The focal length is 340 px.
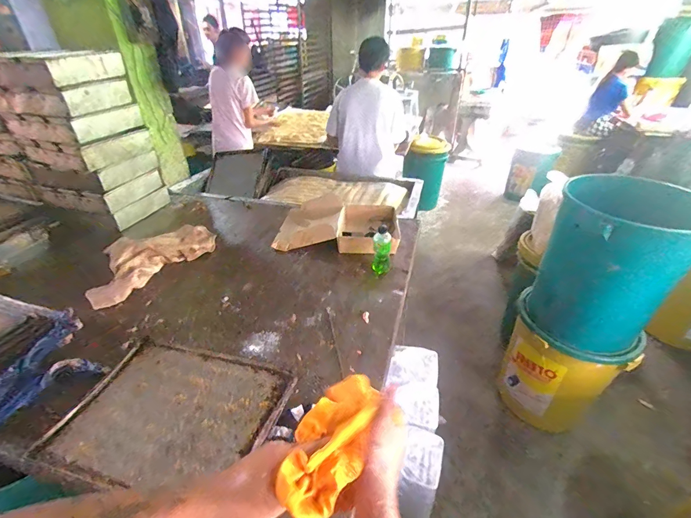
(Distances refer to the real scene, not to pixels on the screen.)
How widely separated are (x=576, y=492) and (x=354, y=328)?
3.704 ft

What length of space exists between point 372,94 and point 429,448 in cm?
182.2

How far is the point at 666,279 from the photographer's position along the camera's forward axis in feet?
3.694

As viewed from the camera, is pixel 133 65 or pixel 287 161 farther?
pixel 287 161

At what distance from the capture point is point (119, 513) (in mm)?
354

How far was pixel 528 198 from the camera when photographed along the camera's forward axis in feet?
7.719

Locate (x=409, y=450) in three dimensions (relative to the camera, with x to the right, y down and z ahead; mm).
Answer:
(215, 640, 1147)

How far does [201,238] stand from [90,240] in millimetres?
570

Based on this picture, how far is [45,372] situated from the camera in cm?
85.9

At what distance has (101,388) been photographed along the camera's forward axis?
825 mm

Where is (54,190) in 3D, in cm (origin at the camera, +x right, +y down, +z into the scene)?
(-123.8, -29.3, 146.1)

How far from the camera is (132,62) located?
1455mm

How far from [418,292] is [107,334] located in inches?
84.31

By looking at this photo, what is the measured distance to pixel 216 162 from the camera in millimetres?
2108

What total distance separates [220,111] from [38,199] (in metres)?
1.287

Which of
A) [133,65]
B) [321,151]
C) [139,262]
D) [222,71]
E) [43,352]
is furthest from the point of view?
[321,151]

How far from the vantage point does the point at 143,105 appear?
1566 mm

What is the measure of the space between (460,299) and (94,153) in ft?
7.367

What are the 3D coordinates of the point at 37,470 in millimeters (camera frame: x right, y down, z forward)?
(-612, 421, 682)

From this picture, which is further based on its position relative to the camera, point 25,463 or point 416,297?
point 416,297

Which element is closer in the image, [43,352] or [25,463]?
[25,463]

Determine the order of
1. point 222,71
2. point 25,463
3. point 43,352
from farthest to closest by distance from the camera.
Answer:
point 222,71, point 43,352, point 25,463

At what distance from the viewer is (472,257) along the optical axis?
2717 millimetres
